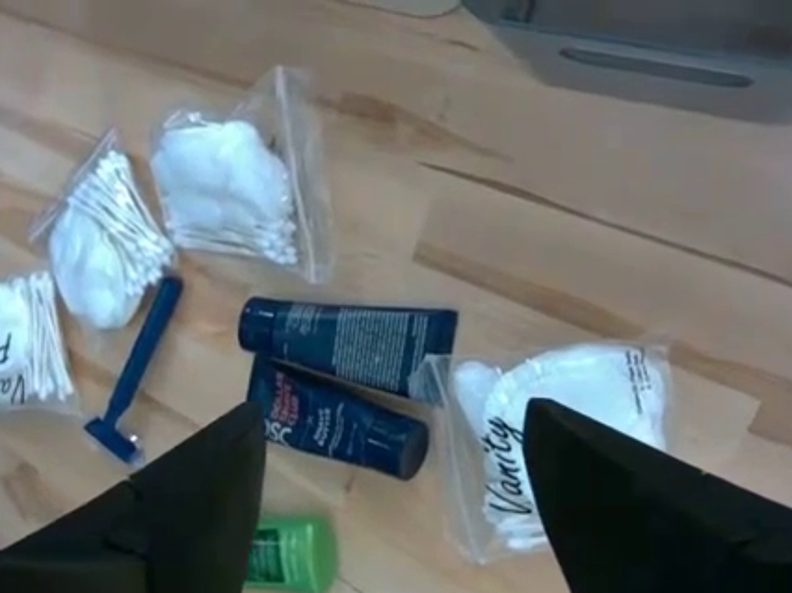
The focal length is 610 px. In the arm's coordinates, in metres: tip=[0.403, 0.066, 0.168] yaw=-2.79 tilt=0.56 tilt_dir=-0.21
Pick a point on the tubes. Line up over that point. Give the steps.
Tubes: pixel (339, 422)
Where the gripper would land: (555, 354)
Offset right in the picture: about -0.097 m
Offset up in the picture: about -0.038 m
Picture right, in the arm's axes = (cos(yaw), sin(yaw)) = (cos(-2.79), sin(-2.79)) = (-0.939, -0.344)
Picture up, in the arm's axes = (-sin(yaw), cos(yaw)) = (0.344, -0.939)
Move = offset right * picture right + offset up * picture up = -0.097 * (-0.939, -0.344) + (-0.038) * (0.344, -0.939) = (0.078, 0.069) m
New position = tip + move = (0.403, 0.066) + (0.078, 0.069) = (0.481, 0.135) m
Length of the move = sqrt(0.078^2 + 0.069^2) = 0.104 m
Lined up to begin with (within 0.02 m)? 0.104 >= 0.02, so no
